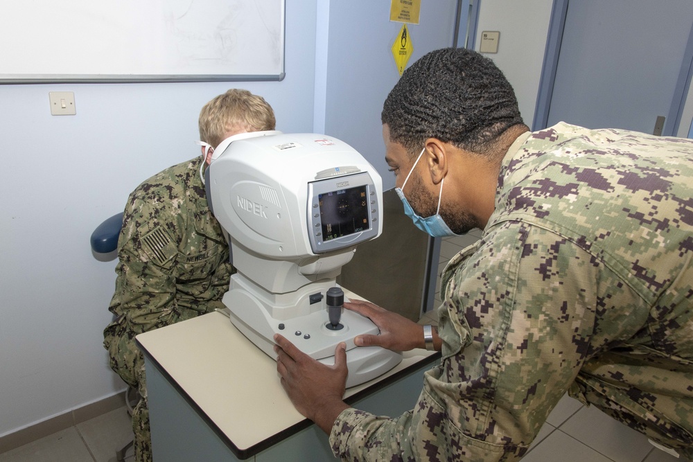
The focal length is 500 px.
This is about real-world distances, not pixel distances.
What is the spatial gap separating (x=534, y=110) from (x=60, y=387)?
3661 mm

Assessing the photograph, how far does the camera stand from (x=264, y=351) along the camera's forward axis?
1.26 m

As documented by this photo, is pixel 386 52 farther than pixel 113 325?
Yes

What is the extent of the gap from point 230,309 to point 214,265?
1.10 feet

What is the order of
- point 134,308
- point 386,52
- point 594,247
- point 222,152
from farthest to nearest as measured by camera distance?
1. point 386,52
2. point 134,308
3. point 222,152
4. point 594,247

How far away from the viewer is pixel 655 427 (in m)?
0.78

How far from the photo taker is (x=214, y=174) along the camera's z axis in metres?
1.15

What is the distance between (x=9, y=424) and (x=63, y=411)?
0.18m

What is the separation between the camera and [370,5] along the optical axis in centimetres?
219

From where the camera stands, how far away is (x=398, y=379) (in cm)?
128

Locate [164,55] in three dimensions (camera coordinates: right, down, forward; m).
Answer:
(-0.65, -0.63, 1.81)

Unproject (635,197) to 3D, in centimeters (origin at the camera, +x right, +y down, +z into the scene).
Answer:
(38, -4, 67)

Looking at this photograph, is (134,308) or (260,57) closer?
(134,308)

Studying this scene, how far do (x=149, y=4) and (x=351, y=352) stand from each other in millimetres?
1376

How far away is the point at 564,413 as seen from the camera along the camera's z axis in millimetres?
2312

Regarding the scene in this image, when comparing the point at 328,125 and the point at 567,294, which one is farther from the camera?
the point at 328,125

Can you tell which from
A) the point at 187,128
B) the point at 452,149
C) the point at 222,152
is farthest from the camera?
the point at 187,128

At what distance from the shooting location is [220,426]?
3.40 ft

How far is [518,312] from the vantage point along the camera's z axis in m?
0.69

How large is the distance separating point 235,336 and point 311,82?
1.32m

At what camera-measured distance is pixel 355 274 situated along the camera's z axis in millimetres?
2533

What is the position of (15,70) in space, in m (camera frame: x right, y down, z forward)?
(-1.00, -0.49, 1.53)

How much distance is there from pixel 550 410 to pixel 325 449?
22.9 inches
